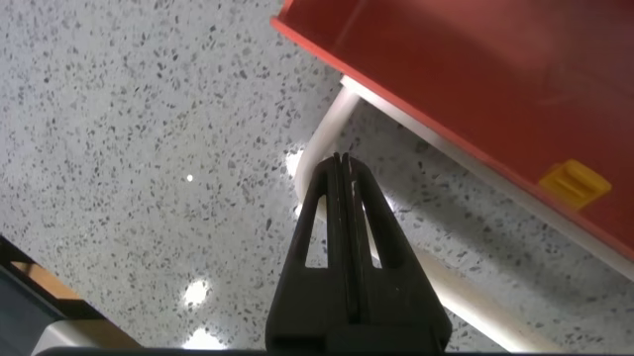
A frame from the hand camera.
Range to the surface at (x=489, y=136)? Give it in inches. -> 5.1 inches
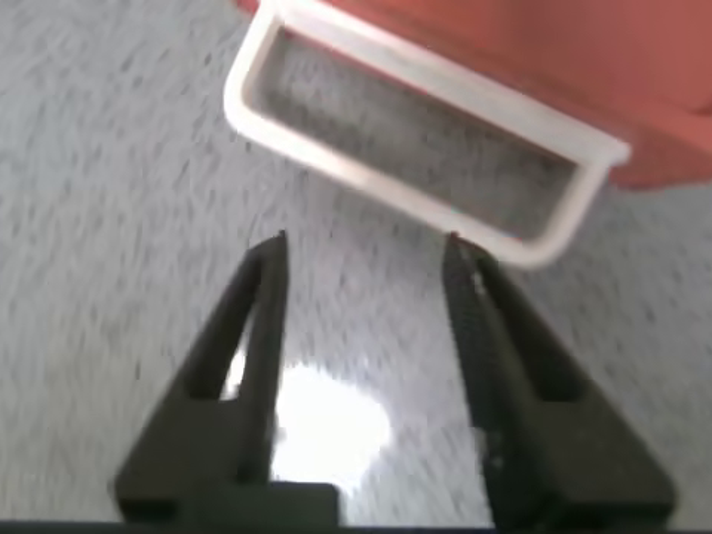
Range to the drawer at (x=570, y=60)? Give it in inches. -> 6.0 inches
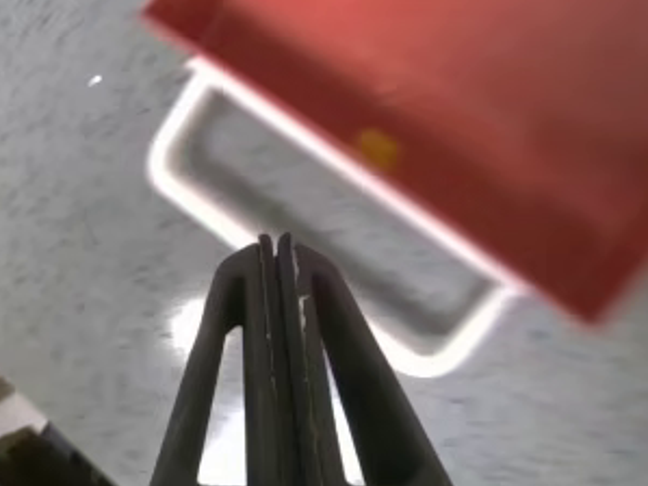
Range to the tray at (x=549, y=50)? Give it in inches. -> 11.8 inches
